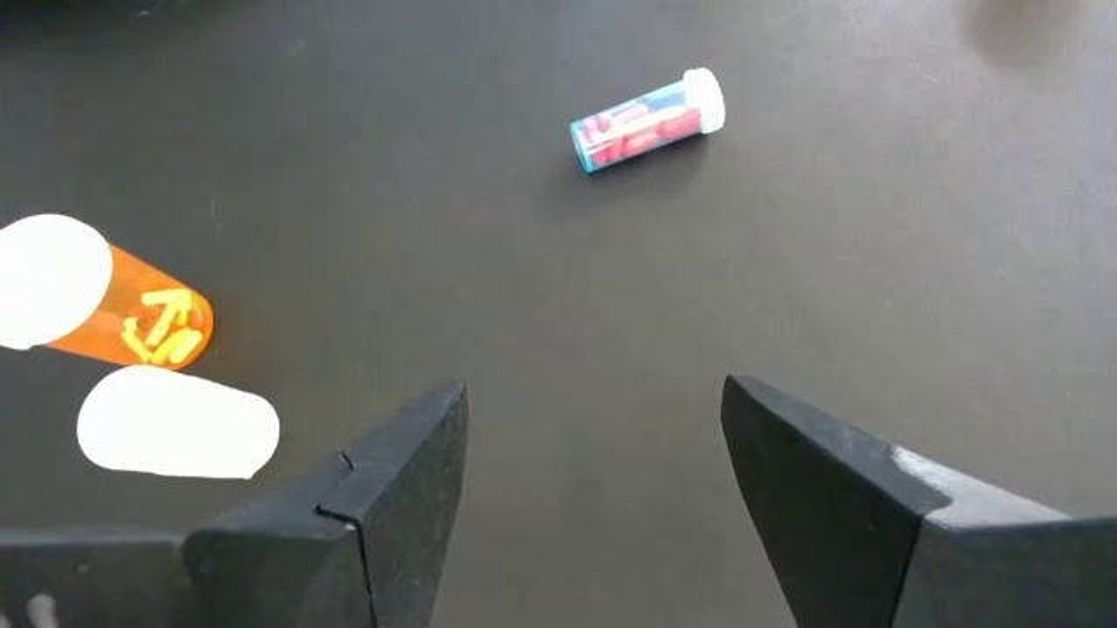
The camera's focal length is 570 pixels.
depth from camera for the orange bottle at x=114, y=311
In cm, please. around 19.6 centimeters
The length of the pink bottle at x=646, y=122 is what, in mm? around 66 millimeters
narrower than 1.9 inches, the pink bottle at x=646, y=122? yes
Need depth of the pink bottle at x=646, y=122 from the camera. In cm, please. around 24.1 centimeters
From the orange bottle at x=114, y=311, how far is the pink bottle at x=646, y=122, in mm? around 214 millimeters
